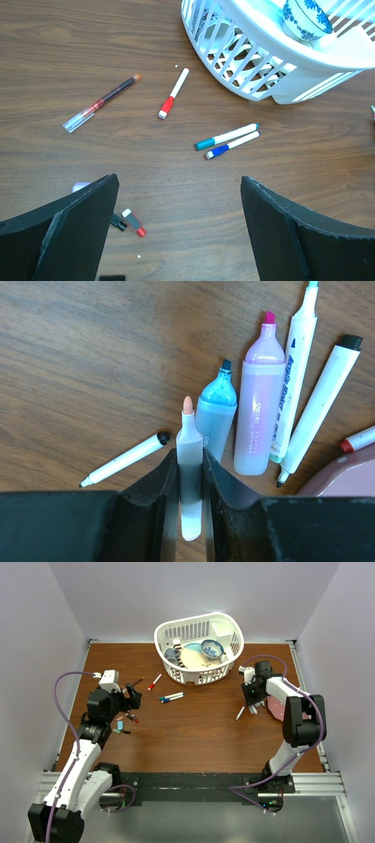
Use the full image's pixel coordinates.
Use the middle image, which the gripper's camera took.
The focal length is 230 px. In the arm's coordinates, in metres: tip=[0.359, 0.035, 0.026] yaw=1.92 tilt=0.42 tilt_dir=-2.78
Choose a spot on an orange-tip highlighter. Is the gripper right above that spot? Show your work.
Orange-tip highlighter: at (188, 430)
Where the gripper would land: (190, 452)
Offset right in the picture ≈ 0.000 m
Offset up in the picture ≈ 0.027 m
Picture right, in the arm's axes = (cos(yaw), sin(yaw)) = (cos(1.92), sin(1.92)) = (-0.342, 0.940)
Picture up, in the arm's axes = (-sin(yaw), cos(yaw)) = (-0.940, -0.342)
Move = offset right × picture right + offset up × picture up = 0.000 × (-0.342, 0.940) + 0.027 × (-0.940, -0.342) = (-0.025, -0.009) m
Goal = tip + move = (0.359, 0.035) + (-0.025, -0.009) = (0.334, 0.026) m
Distance to move = √((-0.025)² + (-0.009)²) = 0.027 m
Lined up (within 0.02 m)? 0.027 ≥ 0.02, so no
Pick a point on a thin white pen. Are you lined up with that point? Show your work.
Thin white pen: at (123, 461)
Where the gripper would land: (190, 452)
Offset right in the picture ≈ -0.049 m
Offset up in the picture ≈ -0.016 m
Picture right, in the arm's axes = (cos(yaw), sin(yaw)) = (cos(1.92), sin(1.92)) = (-0.342, 0.940)
Picture up, in the arm's axes = (-sin(yaw), cos(yaw)) = (-0.940, -0.342)
Move = offset right × picture right + offset up × picture up = -0.049 × (-0.342, 0.940) + (-0.016) × (-0.940, -0.342) = (0.032, -0.041) m
Goal = tip + move = (0.359, 0.035) + (0.032, -0.041) = (0.391, -0.006) m
Distance to move = √(0.032² + (-0.041)²) = 0.052 m
Lined up (within 0.02 m)? 0.052 ≥ 0.02, so no
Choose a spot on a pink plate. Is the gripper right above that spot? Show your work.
Pink plate: at (345, 474)
Where the gripper would land: (190, 452)
Offset right in the picture ≈ 0.103 m
Offset up in the picture ≈ -0.013 m
Picture right, in the arm's axes = (cos(yaw), sin(yaw)) = (cos(1.92), sin(1.92)) = (-0.342, 0.940)
Picture up, in the arm's axes = (-sin(yaw), cos(yaw)) = (-0.940, -0.342)
Move = offset right × picture right + offset up × picture up = 0.103 × (-0.342, 0.940) + (-0.013) × (-0.940, -0.342) = (-0.023, 0.101) m
Goal = tip + move = (0.359, 0.035) + (-0.023, 0.101) = (0.336, 0.136) m
Distance to move = √((-0.023)² + 0.101²) = 0.104 m
Lined up (within 0.02 m)? 0.104 ≥ 0.02, so no
